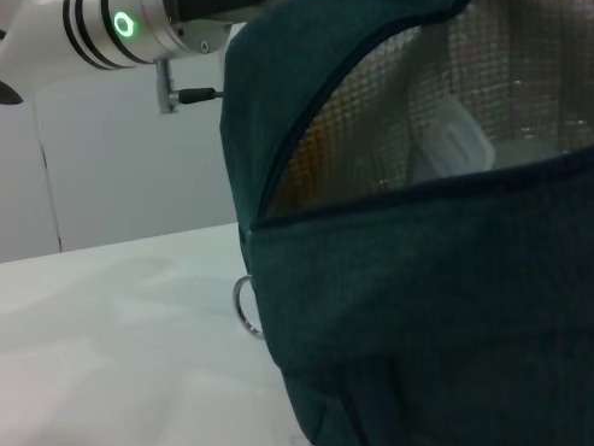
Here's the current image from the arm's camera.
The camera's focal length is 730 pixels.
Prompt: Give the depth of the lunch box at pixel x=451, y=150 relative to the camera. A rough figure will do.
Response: 32 centimeters

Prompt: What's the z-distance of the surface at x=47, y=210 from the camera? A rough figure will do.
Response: 134 centimeters

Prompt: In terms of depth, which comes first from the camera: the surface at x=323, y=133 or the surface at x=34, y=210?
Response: the surface at x=323, y=133

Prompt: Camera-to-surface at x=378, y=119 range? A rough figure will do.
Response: 31 centimeters

